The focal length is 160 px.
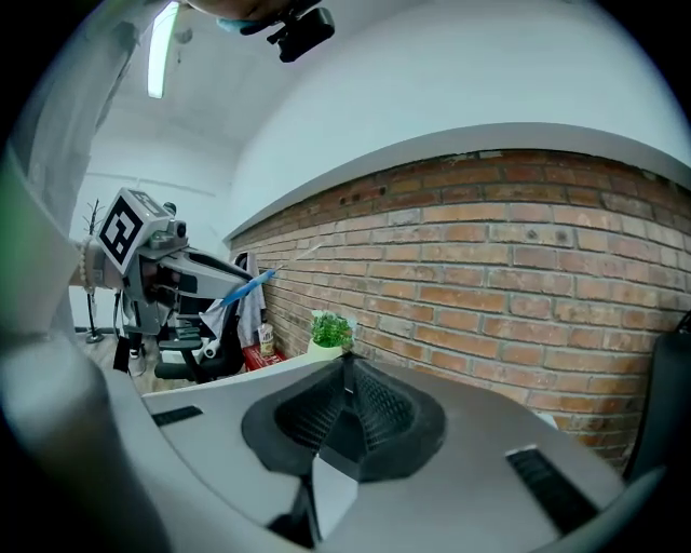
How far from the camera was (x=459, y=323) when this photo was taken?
0.395 m

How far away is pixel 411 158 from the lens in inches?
17.17

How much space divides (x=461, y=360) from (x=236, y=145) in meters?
3.630

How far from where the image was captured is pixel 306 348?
812 millimetres

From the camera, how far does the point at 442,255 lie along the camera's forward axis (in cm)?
43.8

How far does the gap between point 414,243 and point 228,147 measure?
3.260 meters

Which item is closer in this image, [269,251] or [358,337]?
[358,337]

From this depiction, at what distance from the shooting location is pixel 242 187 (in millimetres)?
1404

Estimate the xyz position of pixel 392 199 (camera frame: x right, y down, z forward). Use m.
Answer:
(0.155, -0.281, 0.546)

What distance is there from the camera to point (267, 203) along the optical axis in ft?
2.925

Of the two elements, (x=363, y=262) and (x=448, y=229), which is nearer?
(x=448, y=229)

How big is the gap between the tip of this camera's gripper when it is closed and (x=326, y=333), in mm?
449

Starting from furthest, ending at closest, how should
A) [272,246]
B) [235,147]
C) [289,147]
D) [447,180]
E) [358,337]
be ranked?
[235,147] > [272,246] > [289,147] > [358,337] > [447,180]

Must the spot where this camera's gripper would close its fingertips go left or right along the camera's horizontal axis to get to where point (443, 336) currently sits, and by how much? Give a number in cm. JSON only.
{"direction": "right", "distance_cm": 27.8}

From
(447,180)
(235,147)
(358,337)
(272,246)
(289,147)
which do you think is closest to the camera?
(447,180)

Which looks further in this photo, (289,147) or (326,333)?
(289,147)

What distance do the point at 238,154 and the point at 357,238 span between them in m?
2.968

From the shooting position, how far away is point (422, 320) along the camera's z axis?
45.9cm

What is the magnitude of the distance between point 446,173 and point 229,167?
303.0 cm

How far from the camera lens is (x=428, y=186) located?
1.523 feet

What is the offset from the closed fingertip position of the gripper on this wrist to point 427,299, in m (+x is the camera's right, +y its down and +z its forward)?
(0.238, 0.016, 0.351)

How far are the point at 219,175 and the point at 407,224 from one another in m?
2.930

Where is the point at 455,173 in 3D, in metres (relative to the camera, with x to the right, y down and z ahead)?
(0.331, -0.326, 0.407)

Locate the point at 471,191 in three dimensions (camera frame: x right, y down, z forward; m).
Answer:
(0.359, -0.252, 0.382)

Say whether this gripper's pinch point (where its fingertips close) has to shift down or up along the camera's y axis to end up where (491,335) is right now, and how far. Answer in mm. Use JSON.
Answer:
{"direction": "down", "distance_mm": 104}

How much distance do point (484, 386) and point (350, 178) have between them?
84.9 cm

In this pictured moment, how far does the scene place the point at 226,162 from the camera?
6.198ft
